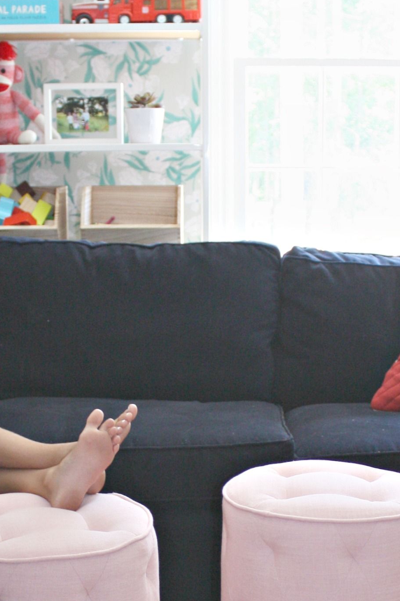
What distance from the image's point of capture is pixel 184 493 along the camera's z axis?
2.12 m

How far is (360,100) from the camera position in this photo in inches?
170

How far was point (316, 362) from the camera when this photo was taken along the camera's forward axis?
104 inches

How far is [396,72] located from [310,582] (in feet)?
9.89

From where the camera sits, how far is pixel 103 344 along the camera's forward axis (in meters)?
2.62

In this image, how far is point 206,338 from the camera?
8.62 ft

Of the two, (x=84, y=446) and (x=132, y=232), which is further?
(x=132, y=232)

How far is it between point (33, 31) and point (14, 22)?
0.07m

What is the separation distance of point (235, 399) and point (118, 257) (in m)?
0.47

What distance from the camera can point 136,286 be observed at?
8.80ft

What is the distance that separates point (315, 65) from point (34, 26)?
1138mm

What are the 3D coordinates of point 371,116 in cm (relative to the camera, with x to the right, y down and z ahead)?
(67, -71, 433)

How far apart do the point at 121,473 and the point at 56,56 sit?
2.47 meters

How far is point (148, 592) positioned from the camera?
1.63 m

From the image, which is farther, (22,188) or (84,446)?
(22,188)

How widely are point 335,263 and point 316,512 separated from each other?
113 cm

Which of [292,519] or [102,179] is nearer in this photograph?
[292,519]

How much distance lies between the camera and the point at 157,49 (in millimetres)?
4239

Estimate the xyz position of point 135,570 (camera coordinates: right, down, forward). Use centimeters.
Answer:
(-10, 40, 158)

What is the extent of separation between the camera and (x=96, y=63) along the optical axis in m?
4.24

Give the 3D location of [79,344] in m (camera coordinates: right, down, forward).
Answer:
(-0.29, 0.11, 2.63)
